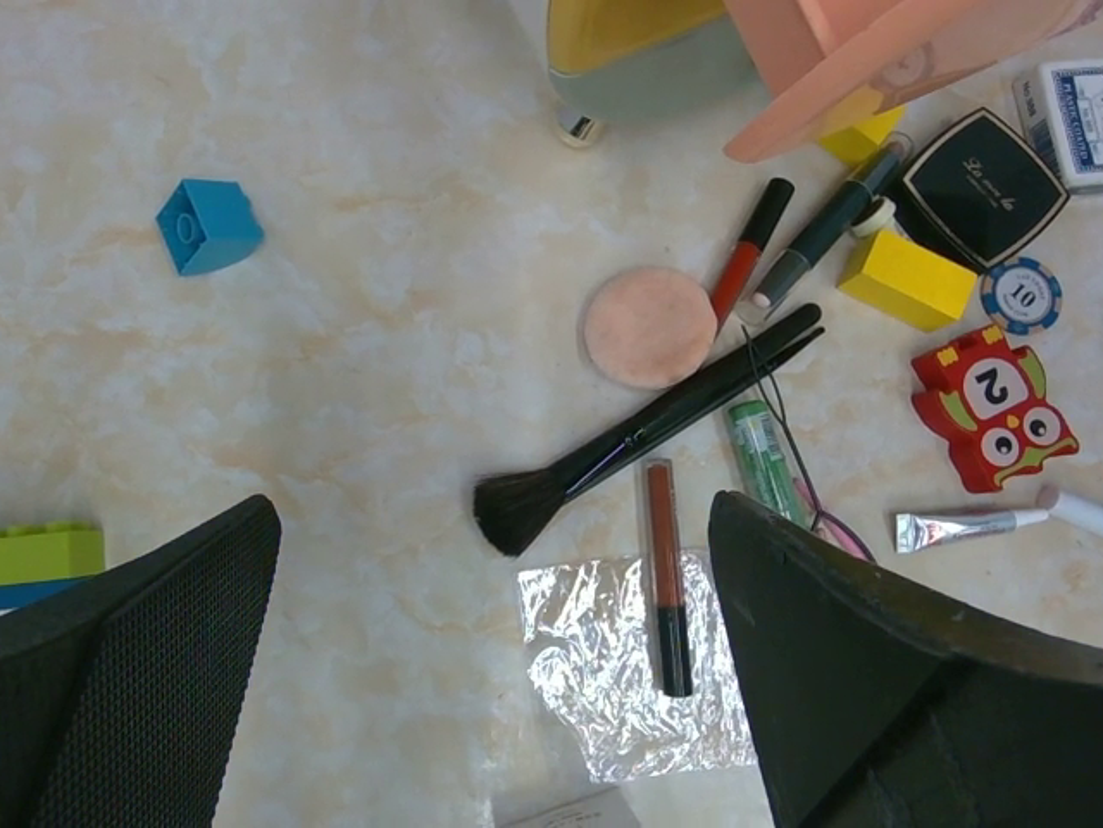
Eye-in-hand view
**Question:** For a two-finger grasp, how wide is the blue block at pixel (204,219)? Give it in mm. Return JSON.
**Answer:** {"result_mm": 42}

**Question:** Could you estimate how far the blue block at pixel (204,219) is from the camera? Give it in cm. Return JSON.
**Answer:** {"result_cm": 32.3}

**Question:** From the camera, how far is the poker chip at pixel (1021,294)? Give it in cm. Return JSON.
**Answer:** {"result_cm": 36.3}

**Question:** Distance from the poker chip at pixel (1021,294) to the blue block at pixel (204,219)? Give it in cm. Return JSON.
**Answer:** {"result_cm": 38.9}

